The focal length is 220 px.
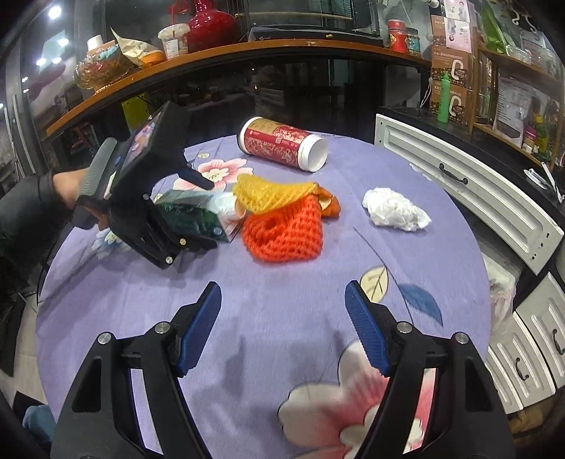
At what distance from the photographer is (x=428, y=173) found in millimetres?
579

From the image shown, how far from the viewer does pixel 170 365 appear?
0.055 meters

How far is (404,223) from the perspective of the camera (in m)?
0.230

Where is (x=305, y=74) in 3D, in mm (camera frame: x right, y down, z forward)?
(199, -1359, 1574)

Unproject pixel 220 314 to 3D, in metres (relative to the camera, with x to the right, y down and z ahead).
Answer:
(-0.058, 0.080, 0.183)

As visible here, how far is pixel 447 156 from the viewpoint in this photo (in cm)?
48.4

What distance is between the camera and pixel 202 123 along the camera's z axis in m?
1.357

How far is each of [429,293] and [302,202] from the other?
6.26 inches

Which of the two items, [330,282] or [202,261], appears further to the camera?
[202,261]

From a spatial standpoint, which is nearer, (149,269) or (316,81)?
(149,269)

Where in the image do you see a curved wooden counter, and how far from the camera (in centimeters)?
(212, 53), 43.8 centimeters

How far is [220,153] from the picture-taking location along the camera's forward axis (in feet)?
1.593

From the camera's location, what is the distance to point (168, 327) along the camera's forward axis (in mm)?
72

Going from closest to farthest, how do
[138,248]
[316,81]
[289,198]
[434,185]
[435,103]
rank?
[138,248], [289,198], [434,185], [435,103], [316,81]

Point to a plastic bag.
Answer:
(501, 290)

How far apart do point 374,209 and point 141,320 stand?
0.963ft

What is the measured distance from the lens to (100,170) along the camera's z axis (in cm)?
14.7

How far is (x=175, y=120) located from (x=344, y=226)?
0.701 ft

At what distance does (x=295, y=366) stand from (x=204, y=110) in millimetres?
1745
